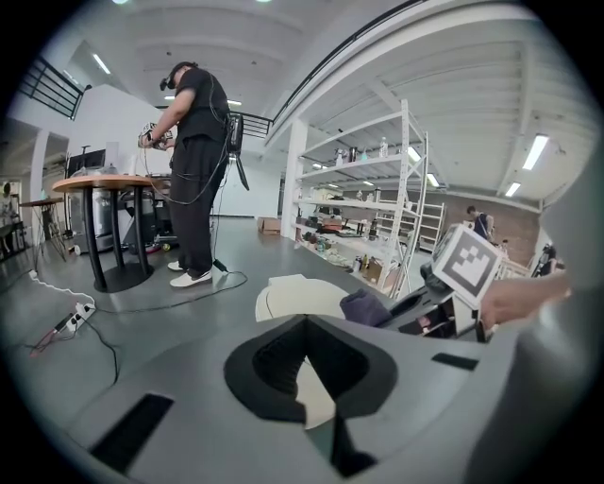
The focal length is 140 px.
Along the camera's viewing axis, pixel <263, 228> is 2.7 m out.
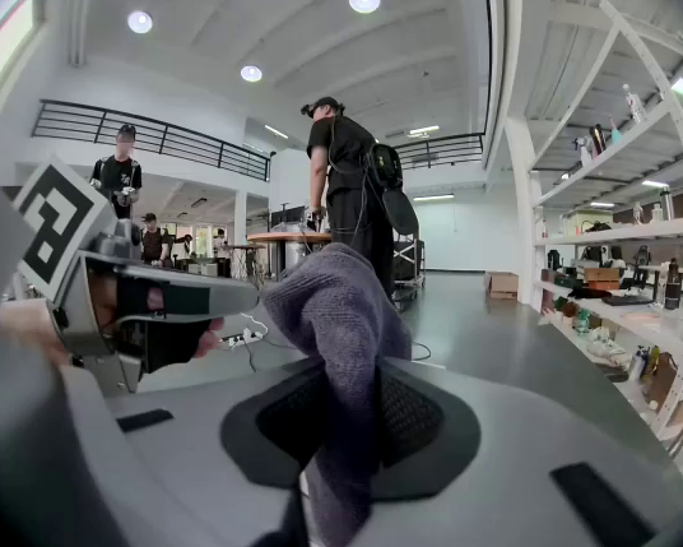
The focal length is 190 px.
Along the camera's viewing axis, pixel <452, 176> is 3.9 m out.
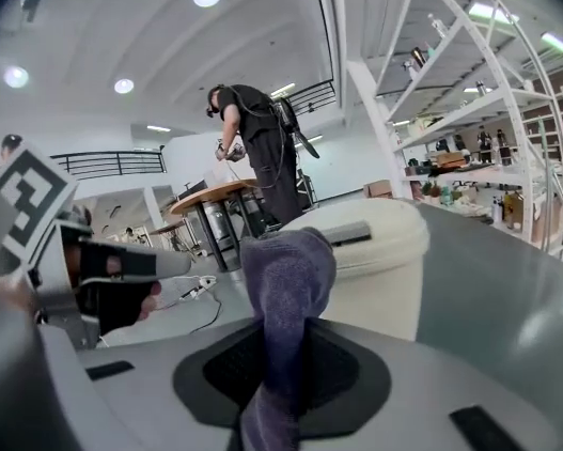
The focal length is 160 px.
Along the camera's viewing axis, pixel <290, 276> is 0.1 m out.
